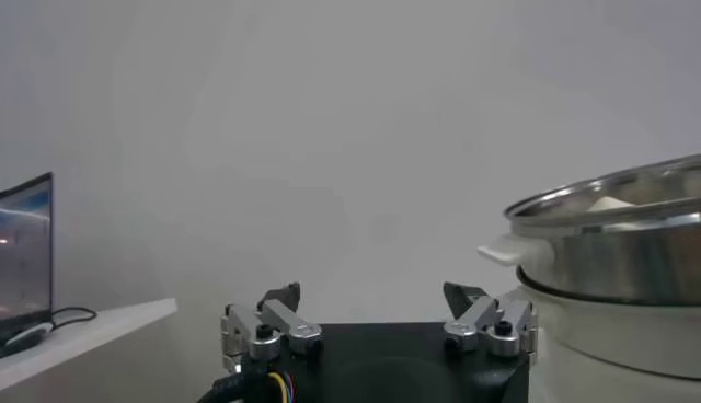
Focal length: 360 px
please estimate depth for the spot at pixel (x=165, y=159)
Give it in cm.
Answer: approximately 73.9 centimetres
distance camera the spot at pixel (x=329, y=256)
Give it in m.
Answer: approximately 0.723 metres
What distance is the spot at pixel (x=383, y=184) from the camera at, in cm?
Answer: approximately 70.8 centimetres
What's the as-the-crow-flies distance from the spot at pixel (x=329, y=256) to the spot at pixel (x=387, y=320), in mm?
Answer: approximately 172 millimetres
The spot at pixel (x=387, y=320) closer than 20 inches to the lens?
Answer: no
